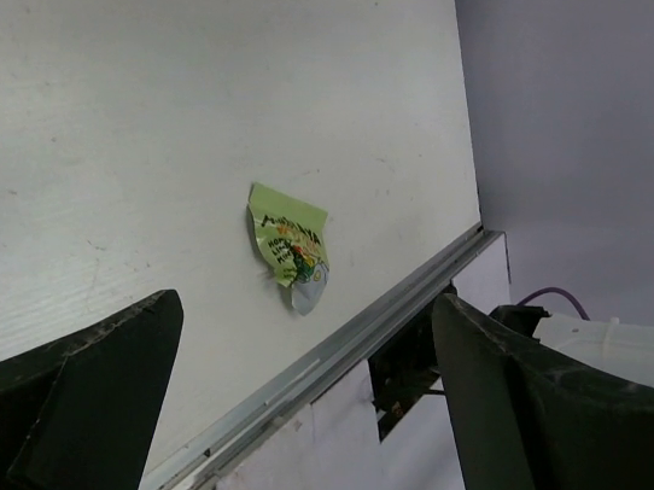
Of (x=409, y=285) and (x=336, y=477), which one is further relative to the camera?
(x=409, y=285)

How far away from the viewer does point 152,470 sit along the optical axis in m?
0.32

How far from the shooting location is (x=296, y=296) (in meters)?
0.40

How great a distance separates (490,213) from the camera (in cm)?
76.4

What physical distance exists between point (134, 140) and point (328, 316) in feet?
0.79

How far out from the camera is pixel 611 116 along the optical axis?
61.6cm

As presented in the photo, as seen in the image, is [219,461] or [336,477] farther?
[336,477]

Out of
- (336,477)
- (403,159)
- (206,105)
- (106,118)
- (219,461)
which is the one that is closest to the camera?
(106,118)

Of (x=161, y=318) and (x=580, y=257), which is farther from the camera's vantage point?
(x=580, y=257)

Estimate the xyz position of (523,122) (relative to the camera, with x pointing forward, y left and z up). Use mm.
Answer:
(682, -282, 176)

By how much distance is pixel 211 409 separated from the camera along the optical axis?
0.35 metres

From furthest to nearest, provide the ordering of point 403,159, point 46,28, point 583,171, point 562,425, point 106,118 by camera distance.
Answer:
point 583,171, point 403,159, point 106,118, point 46,28, point 562,425

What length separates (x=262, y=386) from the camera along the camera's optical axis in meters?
0.40

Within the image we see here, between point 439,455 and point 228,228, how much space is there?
480 millimetres

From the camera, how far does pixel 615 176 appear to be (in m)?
0.64

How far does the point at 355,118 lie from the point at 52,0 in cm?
28.0

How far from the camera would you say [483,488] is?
0.10 m

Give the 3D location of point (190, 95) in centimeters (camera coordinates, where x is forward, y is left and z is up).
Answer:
(33.2, 9.6, 10.5)

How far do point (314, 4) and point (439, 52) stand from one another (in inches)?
9.37

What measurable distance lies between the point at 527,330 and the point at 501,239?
31.5 cm

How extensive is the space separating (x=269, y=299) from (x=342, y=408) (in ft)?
0.50

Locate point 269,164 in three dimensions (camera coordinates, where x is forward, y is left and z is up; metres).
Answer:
(0.391, 0.047, 0.066)

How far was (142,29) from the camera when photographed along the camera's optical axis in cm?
30.3
